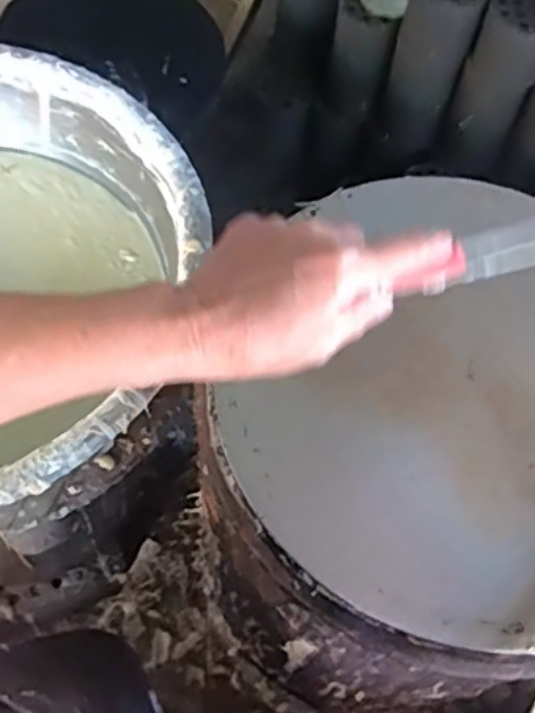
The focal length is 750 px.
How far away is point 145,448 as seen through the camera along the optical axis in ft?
2.781

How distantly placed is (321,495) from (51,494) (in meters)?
0.396

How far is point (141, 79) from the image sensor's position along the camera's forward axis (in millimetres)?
1057

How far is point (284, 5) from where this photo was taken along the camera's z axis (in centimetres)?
117.0

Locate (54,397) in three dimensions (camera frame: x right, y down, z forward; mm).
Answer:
(-92, 18, 328)

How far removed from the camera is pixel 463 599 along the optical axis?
1.548 feet

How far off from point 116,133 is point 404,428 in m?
0.549

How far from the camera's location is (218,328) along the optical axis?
338 mm

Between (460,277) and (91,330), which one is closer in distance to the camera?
(91,330)

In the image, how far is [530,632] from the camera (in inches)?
18.43

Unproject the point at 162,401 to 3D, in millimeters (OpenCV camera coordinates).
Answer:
(-120, 51, 860)

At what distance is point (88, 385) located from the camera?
1.083 feet

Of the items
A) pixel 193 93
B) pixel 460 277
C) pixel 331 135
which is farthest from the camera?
pixel 331 135

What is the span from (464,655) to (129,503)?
2.876 ft

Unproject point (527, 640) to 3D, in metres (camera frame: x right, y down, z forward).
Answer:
(0.161, 0.175, 0.467)

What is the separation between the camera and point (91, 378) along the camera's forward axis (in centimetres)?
33.0

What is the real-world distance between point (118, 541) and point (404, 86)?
0.841 metres

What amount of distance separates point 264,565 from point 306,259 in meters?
0.240

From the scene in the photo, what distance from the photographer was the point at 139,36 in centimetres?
105.7

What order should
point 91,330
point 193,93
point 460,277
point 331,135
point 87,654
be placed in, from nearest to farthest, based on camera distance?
point 91,330, point 460,277, point 87,654, point 193,93, point 331,135

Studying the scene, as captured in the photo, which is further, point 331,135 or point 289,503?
point 331,135

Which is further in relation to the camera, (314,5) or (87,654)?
(314,5)

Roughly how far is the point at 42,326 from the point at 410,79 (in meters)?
0.888
